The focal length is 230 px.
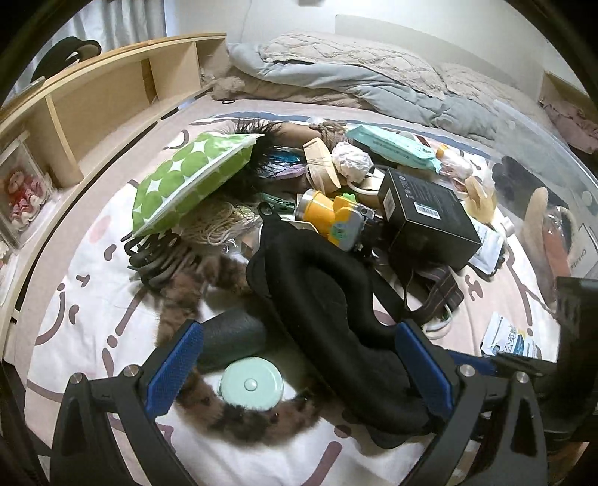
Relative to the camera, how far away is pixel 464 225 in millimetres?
191

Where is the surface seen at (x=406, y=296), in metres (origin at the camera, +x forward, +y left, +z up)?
(0.204, -0.107, -0.039)

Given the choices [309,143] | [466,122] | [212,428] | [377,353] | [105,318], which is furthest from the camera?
[466,122]

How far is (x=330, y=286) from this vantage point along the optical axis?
17.3cm

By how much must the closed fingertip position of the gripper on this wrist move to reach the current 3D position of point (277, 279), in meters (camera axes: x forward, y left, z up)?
(0.019, 0.012, 0.020)

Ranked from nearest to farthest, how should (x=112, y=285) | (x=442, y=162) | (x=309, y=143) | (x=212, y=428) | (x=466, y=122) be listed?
(x=212, y=428) → (x=112, y=285) → (x=309, y=143) → (x=442, y=162) → (x=466, y=122)

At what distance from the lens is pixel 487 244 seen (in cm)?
23.2

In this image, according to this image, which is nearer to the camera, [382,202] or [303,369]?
[303,369]

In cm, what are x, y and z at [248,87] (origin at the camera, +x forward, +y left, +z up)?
(63.4, 17.0, 59.4)

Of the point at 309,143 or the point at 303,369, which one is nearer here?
the point at 303,369

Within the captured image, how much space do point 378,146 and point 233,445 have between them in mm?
372

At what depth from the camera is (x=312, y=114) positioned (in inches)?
22.12

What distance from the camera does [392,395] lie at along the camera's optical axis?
0.12 meters

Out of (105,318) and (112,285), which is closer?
(105,318)

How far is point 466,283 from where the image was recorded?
223mm

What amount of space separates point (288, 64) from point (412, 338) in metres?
0.83

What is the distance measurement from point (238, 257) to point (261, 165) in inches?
5.02

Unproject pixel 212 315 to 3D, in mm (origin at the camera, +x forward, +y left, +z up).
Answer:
(203, 80, -56)

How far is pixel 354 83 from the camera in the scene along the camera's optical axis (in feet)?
1.93

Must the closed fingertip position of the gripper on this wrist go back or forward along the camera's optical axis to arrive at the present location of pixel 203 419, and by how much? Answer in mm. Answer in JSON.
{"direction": "back", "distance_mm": 21}

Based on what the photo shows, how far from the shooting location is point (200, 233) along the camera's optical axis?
9.12 inches

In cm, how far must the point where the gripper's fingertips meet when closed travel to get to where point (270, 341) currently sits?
5.4

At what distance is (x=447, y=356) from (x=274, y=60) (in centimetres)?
88.0

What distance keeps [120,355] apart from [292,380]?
16.3cm

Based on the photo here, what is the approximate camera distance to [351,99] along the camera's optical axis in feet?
2.07

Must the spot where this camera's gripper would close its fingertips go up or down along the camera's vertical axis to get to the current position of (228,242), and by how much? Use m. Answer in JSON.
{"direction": "up", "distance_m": 0.049}

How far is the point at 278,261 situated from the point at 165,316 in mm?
97
